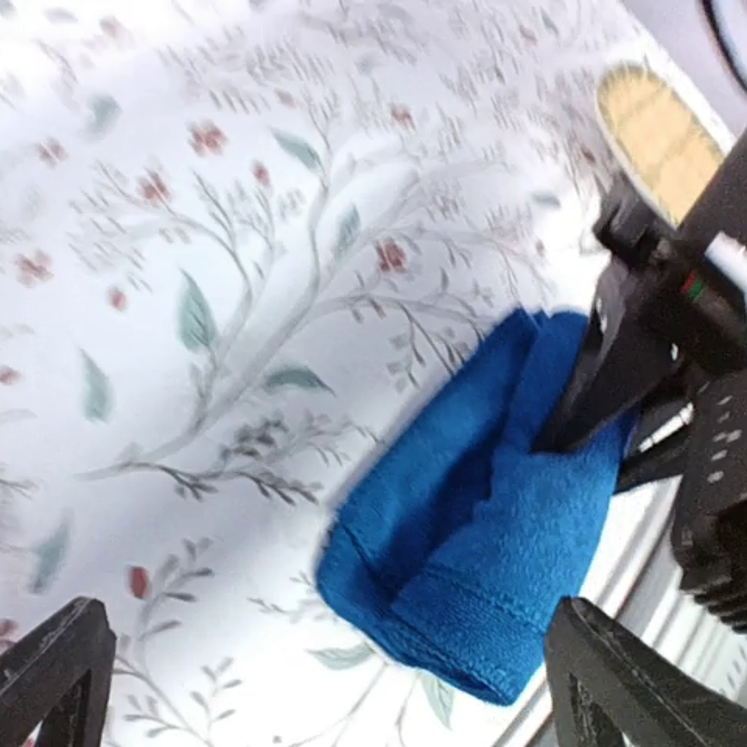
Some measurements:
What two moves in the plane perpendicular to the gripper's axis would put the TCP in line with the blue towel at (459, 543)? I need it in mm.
right 42 millimetres / down 36 millimetres

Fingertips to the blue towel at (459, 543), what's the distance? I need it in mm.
82 millimetres

